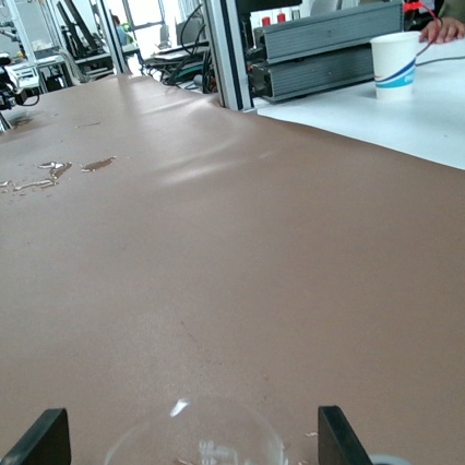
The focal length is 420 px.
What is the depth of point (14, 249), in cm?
40.2
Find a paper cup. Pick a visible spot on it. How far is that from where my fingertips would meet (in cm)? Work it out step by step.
Where the fingertips would meet: pixel (195, 412), depth ≈ 16.4 cm
Paper cup: pixel (395, 63), depth ≈ 61.2 cm
Ahead = object depth - fingertip depth = 61.2 - 16.4 = 44.8 cm
Right of the fingertips ≈ 26.3 cm
Down from the fingertips ≈ -34.4 cm
Distance = √(ahead² + right² + down²) = √(44.8² + 26.3² + (-34.4)²) = 62.3 cm
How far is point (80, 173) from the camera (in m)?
0.583
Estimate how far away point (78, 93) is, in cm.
141.6
